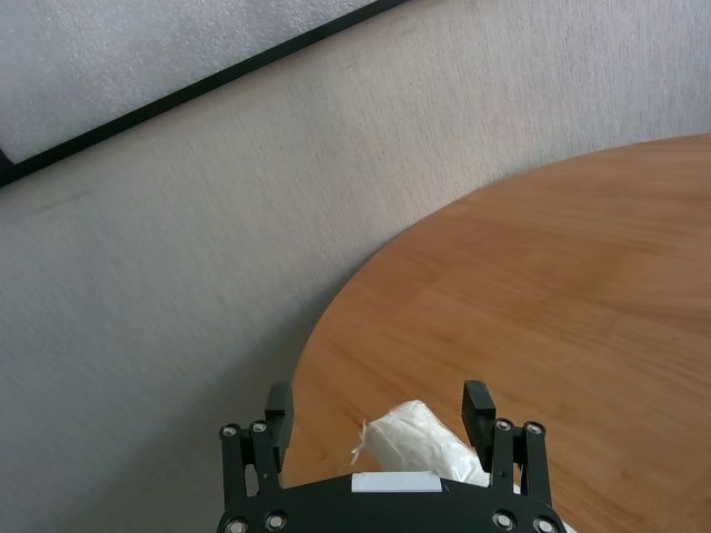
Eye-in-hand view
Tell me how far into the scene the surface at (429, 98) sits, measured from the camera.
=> 0.507 m
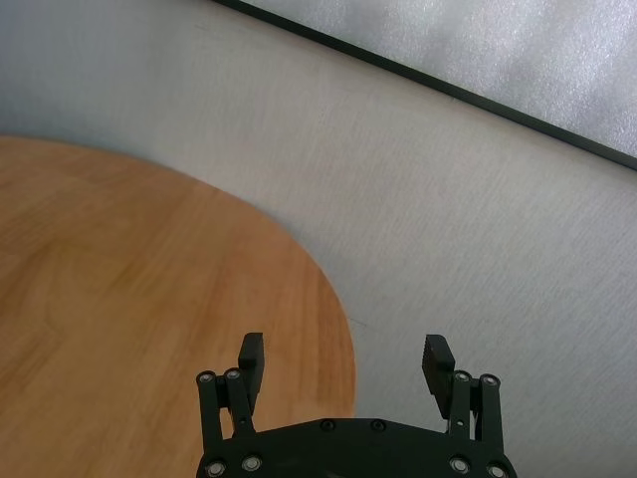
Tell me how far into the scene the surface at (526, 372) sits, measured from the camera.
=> 0.581 m
